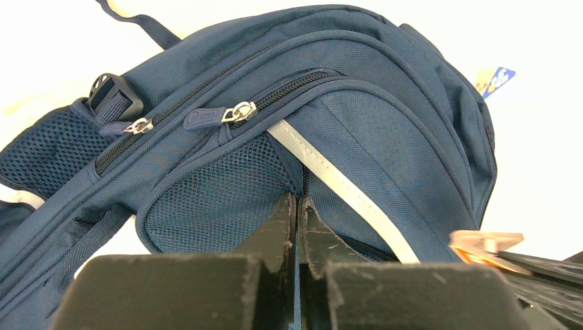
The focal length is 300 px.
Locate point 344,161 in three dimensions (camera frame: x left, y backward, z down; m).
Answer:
(-0.023, -0.142, -0.001)

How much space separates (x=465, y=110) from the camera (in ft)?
0.745

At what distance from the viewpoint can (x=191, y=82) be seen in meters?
0.181

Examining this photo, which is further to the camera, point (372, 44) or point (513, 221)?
point (513, 221)

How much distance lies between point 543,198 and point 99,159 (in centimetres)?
46.2

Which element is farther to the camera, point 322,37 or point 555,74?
point 555,74

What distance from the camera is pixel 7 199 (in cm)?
21.6

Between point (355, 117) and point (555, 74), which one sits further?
point (555, 74)

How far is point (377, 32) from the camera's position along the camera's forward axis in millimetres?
185

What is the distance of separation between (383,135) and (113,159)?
6.20 inches

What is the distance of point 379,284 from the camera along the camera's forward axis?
0.031 metres

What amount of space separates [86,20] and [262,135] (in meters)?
0.240

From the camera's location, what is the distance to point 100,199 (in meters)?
0.181

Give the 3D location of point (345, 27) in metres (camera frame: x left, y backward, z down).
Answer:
(-0.030, -0.184, -0.086)

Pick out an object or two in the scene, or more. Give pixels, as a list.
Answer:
- mesh pocket (214, 196)

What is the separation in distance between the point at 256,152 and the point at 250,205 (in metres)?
0.027

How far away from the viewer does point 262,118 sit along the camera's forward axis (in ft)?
0.457

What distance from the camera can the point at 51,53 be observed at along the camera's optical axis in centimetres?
26.1
